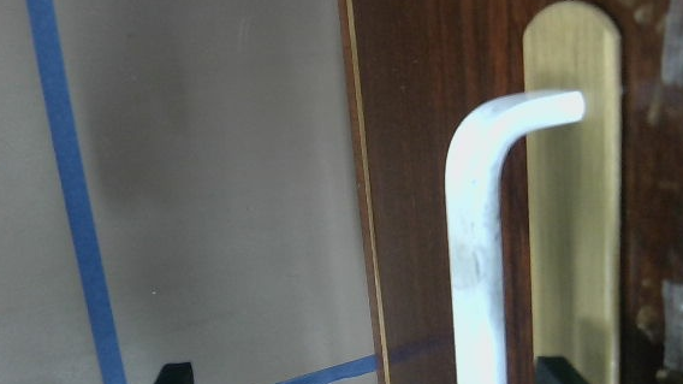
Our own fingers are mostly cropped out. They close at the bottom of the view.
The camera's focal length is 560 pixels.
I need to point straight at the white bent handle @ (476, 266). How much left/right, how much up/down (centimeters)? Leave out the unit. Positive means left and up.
(-2.5, 3.8)

